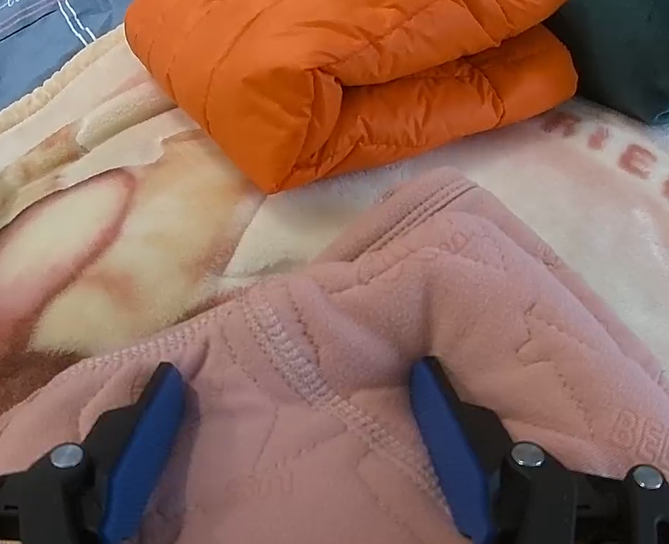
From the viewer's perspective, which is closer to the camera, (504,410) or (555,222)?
(504,410)

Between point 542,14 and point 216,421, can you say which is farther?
point 542,14

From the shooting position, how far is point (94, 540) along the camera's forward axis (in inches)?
2.31

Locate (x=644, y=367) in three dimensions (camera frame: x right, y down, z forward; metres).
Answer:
(0.094, 0.029, 0.107)

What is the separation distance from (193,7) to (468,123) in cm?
17.6

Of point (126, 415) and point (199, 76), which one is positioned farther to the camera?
point (199, 76)

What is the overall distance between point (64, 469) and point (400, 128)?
0.194 meters

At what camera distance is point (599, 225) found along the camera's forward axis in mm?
199

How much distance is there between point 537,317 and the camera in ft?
0.353

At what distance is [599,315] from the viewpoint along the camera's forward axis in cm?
11.8

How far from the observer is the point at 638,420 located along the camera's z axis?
0.283ft

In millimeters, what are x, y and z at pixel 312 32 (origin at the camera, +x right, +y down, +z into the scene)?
(-7, -101, 167)

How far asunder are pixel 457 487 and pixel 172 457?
0.072 m

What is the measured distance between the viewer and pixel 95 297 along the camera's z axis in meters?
0.196

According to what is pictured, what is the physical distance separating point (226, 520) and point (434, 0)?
0.724 ft

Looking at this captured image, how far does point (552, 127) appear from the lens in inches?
9.41

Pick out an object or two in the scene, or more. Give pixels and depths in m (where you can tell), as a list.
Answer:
- pale pink plush blanket (654, 245): 0.189 m
- dark teal garment (654, 14)
- folded orange puffer jacket (352, 36): 0.170 m

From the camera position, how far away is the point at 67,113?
0.366m
